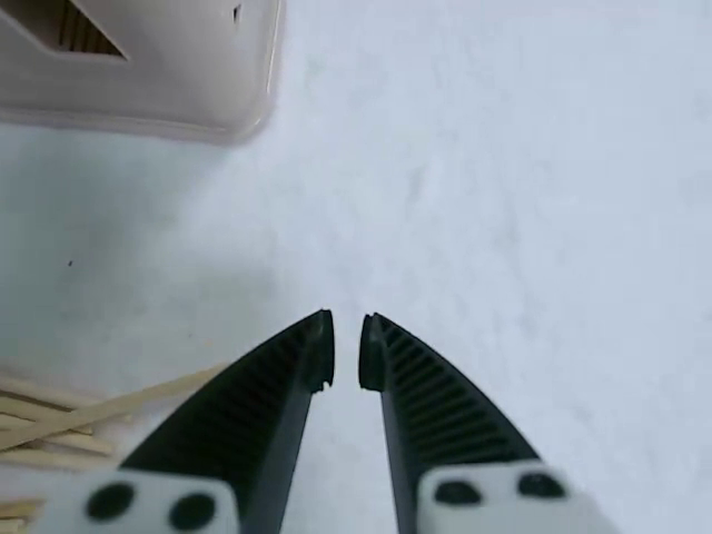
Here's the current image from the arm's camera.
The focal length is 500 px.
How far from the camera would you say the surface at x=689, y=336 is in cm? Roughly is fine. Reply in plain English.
Roughly 18 cm from the viewpoint.
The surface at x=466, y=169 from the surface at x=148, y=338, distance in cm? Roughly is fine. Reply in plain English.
Roughly 13 cm.
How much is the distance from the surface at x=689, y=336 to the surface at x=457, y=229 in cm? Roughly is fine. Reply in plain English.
I get 9 cm.
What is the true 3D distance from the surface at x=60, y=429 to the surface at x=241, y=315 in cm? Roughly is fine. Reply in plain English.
I get 8 cm.
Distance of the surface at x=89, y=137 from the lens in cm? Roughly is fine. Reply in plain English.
Roughly 19 cm.
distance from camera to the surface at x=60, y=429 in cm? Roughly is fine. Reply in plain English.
About 18 cm from the camera.
